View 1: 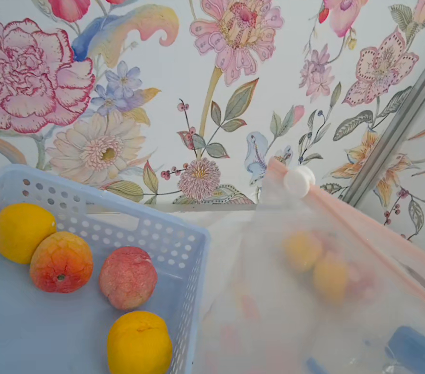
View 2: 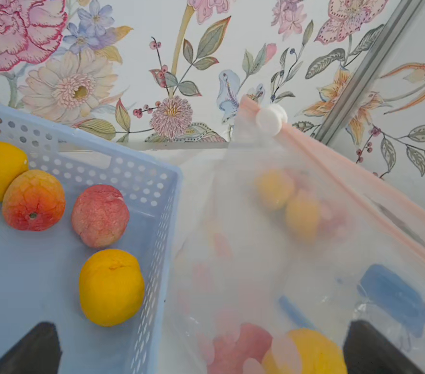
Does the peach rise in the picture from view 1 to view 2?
yes
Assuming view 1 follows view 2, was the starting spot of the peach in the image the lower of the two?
no
